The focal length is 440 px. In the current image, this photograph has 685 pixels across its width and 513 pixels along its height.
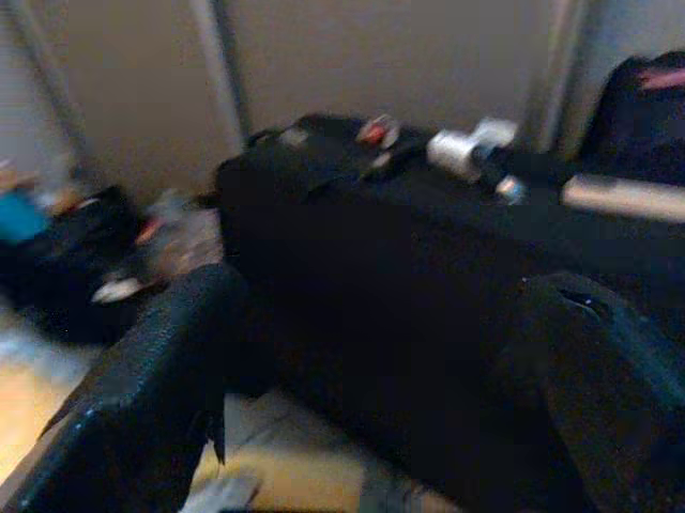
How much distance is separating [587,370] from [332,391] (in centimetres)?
77.1

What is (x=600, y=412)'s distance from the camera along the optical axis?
0.070 m

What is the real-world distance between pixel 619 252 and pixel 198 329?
0.438m

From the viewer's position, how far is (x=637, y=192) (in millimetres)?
472

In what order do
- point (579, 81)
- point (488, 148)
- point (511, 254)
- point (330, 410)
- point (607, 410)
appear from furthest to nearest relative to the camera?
point (330, 410)
point (579, 81)
point (488, 148)
point (511, 254)
point (607, 410)

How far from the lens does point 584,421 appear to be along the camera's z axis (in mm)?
75

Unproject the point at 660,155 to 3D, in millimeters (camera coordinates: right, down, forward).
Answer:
(392, -130, 544)

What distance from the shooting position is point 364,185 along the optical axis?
21.45 inches

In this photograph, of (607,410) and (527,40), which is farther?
(527,40)

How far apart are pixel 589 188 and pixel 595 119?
24.2 centimetres

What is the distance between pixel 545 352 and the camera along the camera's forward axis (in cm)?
8.7

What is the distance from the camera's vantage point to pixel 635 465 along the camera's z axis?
0.208 feet

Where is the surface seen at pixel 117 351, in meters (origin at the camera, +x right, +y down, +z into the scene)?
(-0.034, 0.014, 0.066)

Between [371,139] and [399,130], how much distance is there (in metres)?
0.044

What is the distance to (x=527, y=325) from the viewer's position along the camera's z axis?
0.095m

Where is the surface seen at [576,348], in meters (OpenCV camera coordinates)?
(0.040, 0.015, 0.077)

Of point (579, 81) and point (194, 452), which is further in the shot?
point (579, 81)

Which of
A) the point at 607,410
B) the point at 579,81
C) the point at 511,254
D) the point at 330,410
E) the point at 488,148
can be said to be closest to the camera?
the point at 607,410

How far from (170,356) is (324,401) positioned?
2.694ft

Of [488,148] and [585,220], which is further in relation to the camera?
[488,148]

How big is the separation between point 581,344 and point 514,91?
2.356ft

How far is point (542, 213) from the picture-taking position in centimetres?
46.8

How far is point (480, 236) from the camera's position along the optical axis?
0.455 meters
